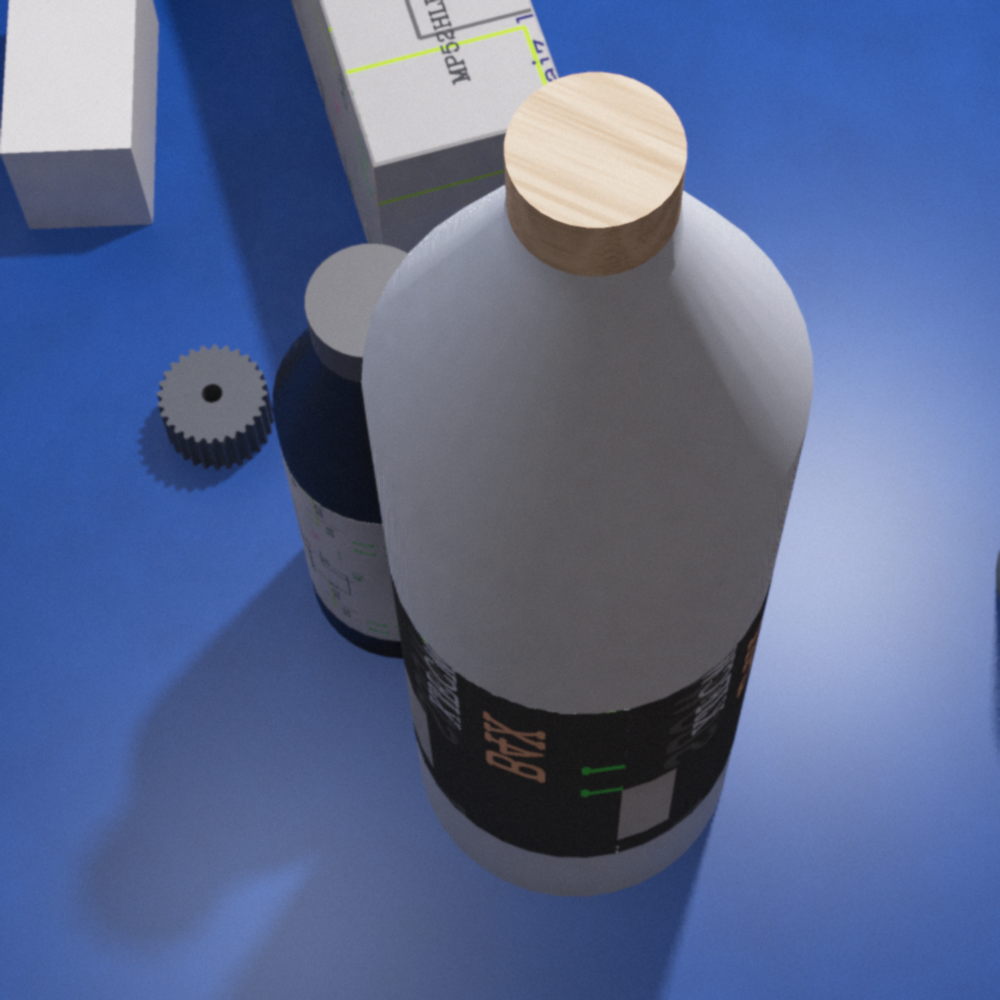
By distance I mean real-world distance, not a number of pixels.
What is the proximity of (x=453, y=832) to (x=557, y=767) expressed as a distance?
0.11m

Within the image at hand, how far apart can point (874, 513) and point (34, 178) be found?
0.897 ft

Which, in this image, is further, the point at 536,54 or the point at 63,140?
the point at 63,140

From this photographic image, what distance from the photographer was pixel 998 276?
0.73 metres

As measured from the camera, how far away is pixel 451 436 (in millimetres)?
432

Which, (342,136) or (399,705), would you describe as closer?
(399,705)

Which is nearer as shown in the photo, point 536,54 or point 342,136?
point 536,54

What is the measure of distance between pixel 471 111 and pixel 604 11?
0.453 feet

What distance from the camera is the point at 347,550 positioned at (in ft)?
2.01

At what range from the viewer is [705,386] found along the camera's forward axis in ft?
1.38

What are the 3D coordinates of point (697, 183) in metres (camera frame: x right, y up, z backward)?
(0.063, 0.100, -0.745)

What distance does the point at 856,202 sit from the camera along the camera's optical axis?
741 millimetres

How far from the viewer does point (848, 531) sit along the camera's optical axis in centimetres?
69.5

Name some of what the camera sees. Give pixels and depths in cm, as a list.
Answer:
- gear (215, 407): 69.4 cm

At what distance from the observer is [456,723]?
1.804ft

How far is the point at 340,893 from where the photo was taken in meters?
0.65

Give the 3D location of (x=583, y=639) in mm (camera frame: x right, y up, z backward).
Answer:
(17, -28, -469)

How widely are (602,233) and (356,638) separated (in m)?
0.31
